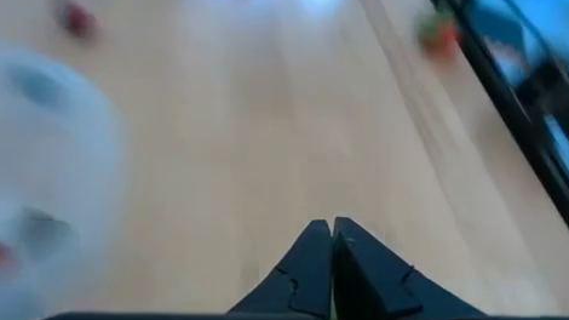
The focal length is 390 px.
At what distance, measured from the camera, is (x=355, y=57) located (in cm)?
34.4

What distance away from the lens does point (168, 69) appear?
0.29 m

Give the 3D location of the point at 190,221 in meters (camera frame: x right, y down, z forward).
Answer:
(-0.052, 0.034, 0.219)

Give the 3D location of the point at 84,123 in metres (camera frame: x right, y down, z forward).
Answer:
(-0.091, -0.017, 0.180)

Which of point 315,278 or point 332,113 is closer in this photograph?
point 315,278

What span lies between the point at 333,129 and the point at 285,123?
36 millimetres

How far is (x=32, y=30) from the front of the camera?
289 mm

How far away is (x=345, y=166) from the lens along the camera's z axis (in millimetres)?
265

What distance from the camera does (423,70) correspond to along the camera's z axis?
35.1cm

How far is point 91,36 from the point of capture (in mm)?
296

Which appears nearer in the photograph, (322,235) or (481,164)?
(322,235)

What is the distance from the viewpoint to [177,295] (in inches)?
7.60

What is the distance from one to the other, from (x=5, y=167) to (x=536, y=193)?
0.35 metres

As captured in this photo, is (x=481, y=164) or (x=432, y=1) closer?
(x=481, y=164)

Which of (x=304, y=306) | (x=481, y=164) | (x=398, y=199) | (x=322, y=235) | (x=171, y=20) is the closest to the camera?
(x=304, y=306)

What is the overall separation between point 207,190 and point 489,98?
0.27 metres

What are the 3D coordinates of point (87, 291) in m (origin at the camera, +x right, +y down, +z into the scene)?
(-0.094, 0.063, 0.186)

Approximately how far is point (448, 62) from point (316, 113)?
163mm

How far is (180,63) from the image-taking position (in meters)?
0.30

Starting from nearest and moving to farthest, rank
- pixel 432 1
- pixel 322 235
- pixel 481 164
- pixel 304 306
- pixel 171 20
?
pixel 304 306 → pixel 322 235 → pixel 481 164 → pixel 171 20 → pixel 432 1

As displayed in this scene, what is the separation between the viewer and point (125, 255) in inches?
7.89

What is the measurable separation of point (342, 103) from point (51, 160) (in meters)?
0.20

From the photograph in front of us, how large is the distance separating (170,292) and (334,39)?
25.9cm
